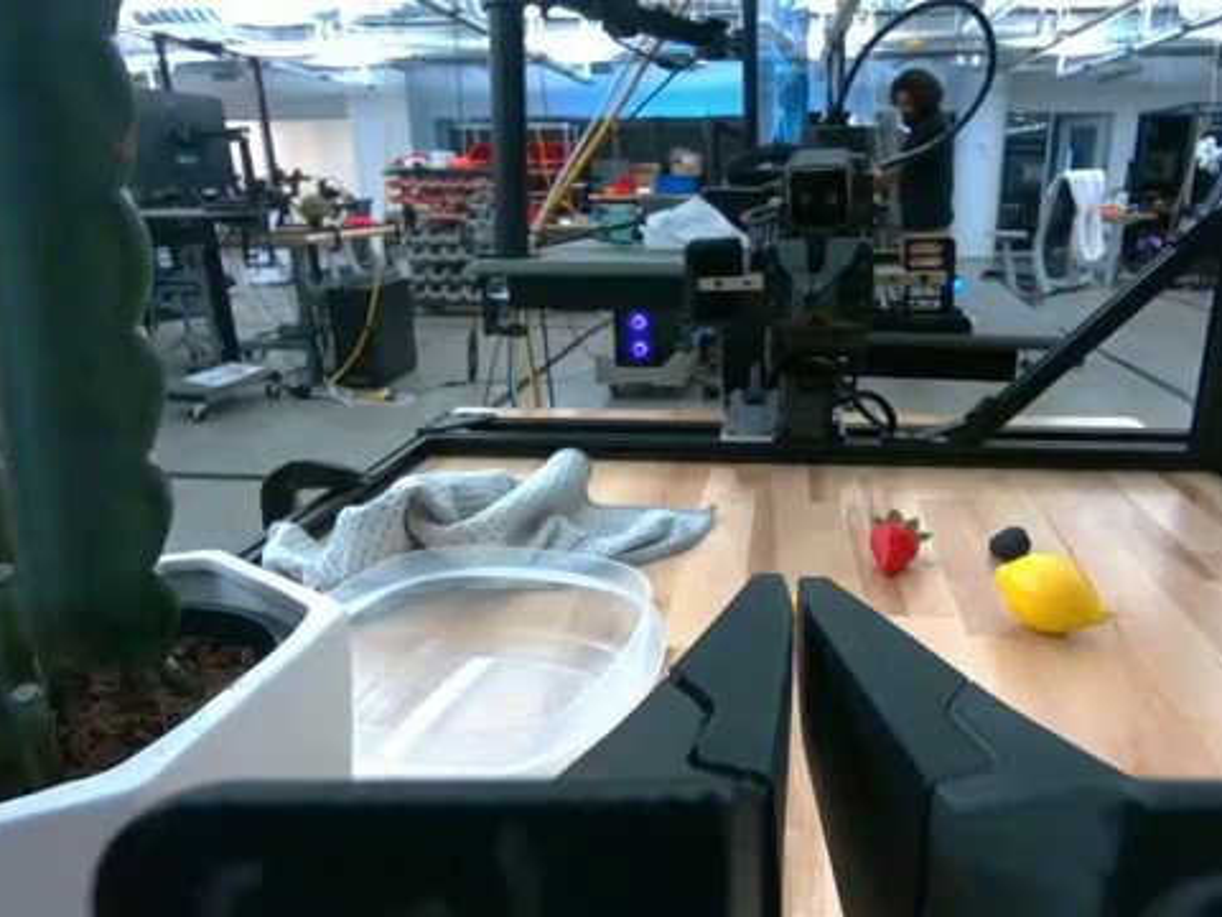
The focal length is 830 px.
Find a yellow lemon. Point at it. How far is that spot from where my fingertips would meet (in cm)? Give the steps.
Where the fingertips would meet: at (794, 611), depth ≈ 11.0 cm
Yellow lemon: at (1047, 589), depth ≈ 49.6 cm
Ahead = object depth - fingertip depth = 49.6 - 11.0 = 38.6 cm
Right of the fingertips ≈ 18.9 cm
Down from the fingertips ≈ 5.5 cm
Distance = √(ahead² + right² + down²) = √(38.6² + 18.9² + 5.5²) = 43.3 cm
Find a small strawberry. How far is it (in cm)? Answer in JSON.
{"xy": [894, 533], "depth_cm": 59.5}
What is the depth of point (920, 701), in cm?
7.0
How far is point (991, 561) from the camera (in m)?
0.610
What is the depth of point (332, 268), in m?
4.753
